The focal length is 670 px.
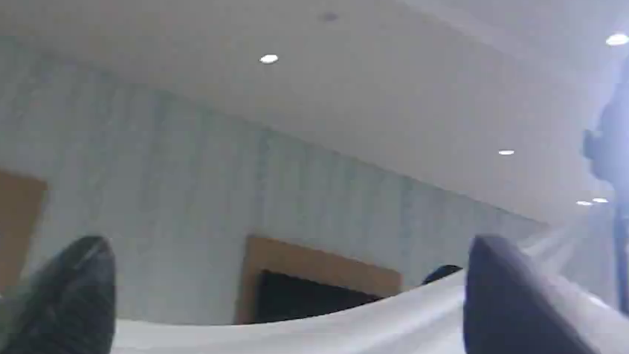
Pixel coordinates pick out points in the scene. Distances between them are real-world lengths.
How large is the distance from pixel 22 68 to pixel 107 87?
1.483ft

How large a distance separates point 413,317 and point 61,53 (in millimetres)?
2660

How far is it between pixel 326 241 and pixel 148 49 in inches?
62.89

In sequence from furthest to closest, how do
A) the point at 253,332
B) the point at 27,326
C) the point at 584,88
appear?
the point at 584,88 > the point at 253,332 > the point at 27,326

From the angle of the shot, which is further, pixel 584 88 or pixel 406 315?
pixel 584 88

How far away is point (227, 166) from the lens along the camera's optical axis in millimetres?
3946

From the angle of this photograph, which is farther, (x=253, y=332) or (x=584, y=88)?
(x=584, y=88)

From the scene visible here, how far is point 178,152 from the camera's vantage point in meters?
3.83

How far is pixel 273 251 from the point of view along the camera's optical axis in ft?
12.97

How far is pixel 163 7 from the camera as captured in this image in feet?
9.93

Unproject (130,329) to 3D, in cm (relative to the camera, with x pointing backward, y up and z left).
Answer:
(-136.8, -30.6, 37.1)

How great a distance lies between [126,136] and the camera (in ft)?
12.18

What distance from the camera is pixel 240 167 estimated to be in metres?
3.98

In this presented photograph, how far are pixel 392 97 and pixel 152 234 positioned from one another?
1.49 meters

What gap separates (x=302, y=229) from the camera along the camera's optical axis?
408.5 centimetres

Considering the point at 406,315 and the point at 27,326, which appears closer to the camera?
the point at 27,326

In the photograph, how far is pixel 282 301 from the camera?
390.1 centimetres

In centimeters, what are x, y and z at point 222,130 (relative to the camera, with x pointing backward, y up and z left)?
(-397.5, 27.7, 55.0)

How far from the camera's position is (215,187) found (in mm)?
3881

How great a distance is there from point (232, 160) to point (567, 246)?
2.43m

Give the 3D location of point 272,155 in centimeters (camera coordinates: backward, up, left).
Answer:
(-409.4, 13.0, 25.7)

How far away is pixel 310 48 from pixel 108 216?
4.638 feet

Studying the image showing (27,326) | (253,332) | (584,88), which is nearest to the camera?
(27,326)
